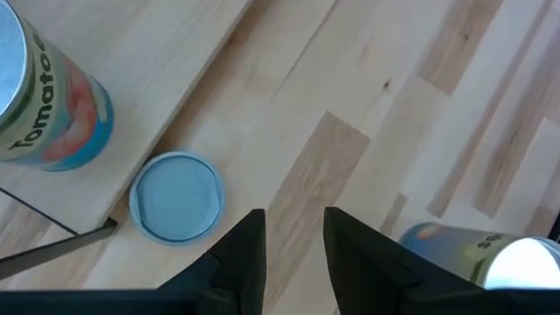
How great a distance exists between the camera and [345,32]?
302 mm

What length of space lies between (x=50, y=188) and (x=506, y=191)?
36.6 centimetres

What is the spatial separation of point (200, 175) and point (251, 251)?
17.2 cm

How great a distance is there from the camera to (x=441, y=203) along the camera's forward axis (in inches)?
11.80

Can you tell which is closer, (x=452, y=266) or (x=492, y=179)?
(x=452, y=266)

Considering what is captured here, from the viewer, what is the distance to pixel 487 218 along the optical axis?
30.6 centimetres

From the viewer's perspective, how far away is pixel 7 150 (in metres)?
0.135

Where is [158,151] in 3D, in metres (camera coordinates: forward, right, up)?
(0.262, -0.096, 0.005)

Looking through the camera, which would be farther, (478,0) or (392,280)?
(478,0)

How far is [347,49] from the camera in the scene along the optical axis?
11.82 inches

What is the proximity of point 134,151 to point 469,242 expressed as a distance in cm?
22.5

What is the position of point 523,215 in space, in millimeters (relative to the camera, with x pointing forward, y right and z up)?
(313, 220, -53)

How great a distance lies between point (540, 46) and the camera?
13.27 inches

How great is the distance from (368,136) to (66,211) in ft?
0.773

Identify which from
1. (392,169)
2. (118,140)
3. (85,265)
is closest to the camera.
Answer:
(118,140)

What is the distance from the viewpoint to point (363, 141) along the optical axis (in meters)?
0.293

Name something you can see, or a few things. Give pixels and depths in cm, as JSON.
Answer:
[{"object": "blue-grey-topped can", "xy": [178, 197], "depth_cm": 23.6}, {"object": "Tomato can", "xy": [0, 89], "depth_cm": 11.8}]

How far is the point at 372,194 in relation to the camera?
289 millimetres
